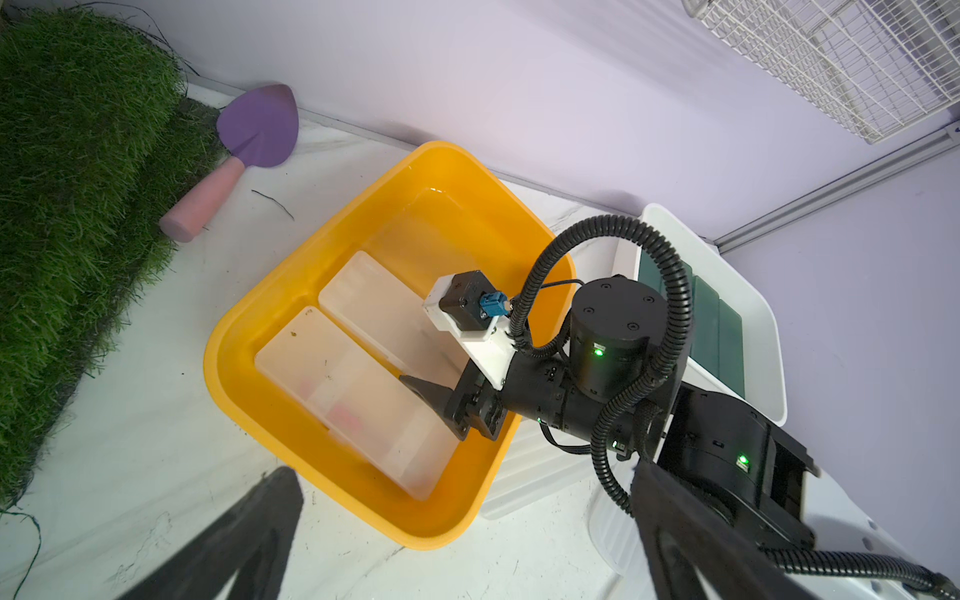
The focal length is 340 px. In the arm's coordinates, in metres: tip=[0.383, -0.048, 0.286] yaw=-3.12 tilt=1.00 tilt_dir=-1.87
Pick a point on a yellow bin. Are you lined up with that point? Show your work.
Yellow bin: at (438, 219)
Spot straight below the gripper: (353, 477)
Gap right in the image ≈ 0.070 m
Gap up in the image ≈ 0.285 m
Image right, in the arm's axes = (cos(yaw), sin(yaw)) = (cos(-3.12), sin(-3.12)) = (-1.000, -0.022)
Image up, in the arm's axes = (-sin(yaw), cos(yaw)) = (0.022, -1.000)
Move = gap right · image right + gap up · image up = 0.070 · (-1.000, -0.022) + 0.285 · (0.022, -1.000) = (-0.064, -0.287) m
Target = tip + move = (0.383, -0.048) + (-0.064, -0.287) = (0.319, -0.335) m
Length of the move = √((-0.064)² + (-0.287)²) = 0.294 m
Lined up (within 0.02 m)? 0.294 ≥ 0.02, so no
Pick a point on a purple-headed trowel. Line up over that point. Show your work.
Purple-headed trowel: at (258, 123)
Spot straight below the gripper: (353, 477)
Gap right in the image ≈ -0.147 m
Gap up in the image ≈ 0.330 m
Image right, in the arm's axes = (cos(yaw), sin(yaw)) = (cos(-3.12), sin(-3.12)) = (-1.000, -0.022)
Image up, in the arm's axes = (-sin(yaw), cos(yaw)) = (0.022, -1.000)
Move = gap right · image right + gap up · image up = -0.147 · (-1.000, -0.022) + 0.330 · (0.022, -1.000) = (0.154, -0.327) m
Target = tip + move = (0.383, -0.048) + (0.154, -0.327) = (0.537, -0.375) m
Length of the move = √(0.154² + (-0.327)²) = 0.361 m
Lined up before moving (within 0.02 m)? 0.361 ≥ 0.02, so no
